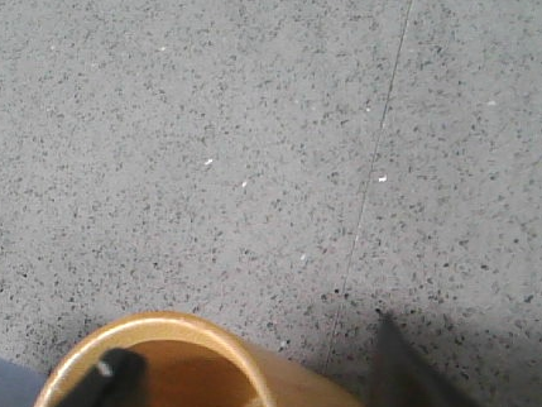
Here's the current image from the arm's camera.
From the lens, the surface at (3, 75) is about 45.6 cm away.
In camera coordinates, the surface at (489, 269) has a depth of 27.9 cm.
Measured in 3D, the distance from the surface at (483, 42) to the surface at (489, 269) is 11.9 cm.
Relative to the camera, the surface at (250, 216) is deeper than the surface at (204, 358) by 12.5 cm.
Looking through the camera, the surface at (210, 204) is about 34.6 cm away.
